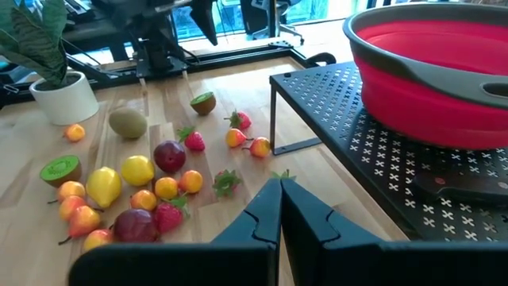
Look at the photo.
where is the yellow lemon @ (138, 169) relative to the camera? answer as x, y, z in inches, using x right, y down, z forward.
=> (-6.7, 1.5, 14.2)
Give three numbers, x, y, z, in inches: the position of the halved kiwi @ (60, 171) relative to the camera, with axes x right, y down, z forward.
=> (-11.2, 1.6, 14.4)
